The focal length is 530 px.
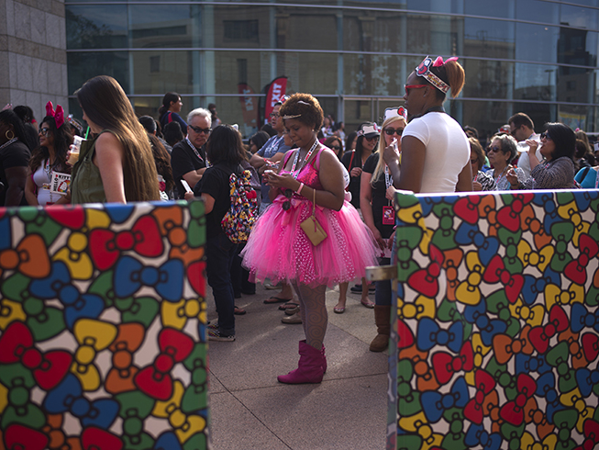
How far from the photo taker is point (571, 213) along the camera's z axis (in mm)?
2443

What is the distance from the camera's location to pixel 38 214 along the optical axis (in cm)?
167

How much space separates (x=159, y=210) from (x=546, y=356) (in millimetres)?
1824

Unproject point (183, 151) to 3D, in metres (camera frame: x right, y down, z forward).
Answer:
(-1.35, -0.85, 6.14)

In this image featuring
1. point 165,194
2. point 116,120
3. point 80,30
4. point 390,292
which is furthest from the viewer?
point 80,30

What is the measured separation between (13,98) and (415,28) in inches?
585

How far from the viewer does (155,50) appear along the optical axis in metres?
19.2

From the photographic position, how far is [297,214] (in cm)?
431

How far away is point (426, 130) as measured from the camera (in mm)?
3222

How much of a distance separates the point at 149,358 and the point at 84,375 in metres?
0.21

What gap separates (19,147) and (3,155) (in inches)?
8.4

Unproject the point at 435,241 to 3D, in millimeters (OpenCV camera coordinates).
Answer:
(549, 65, 2126)

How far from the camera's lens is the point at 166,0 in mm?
19065

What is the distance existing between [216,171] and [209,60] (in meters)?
15.4

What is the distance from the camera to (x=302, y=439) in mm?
3379

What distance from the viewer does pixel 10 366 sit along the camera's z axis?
5.51ft

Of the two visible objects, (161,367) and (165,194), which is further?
(165,194)

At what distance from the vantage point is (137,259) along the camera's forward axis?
5.86 ft

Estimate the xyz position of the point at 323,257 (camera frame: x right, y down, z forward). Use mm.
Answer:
(189, 258, 4157)

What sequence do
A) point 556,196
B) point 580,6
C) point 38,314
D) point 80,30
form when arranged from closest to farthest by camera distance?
point 38,314 → point 556,196 → point 80,30 → point 580,6

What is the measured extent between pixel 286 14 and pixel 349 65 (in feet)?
10.1

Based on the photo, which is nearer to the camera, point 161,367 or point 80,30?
point 161,367

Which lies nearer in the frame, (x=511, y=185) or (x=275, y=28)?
(x=511, y=185)
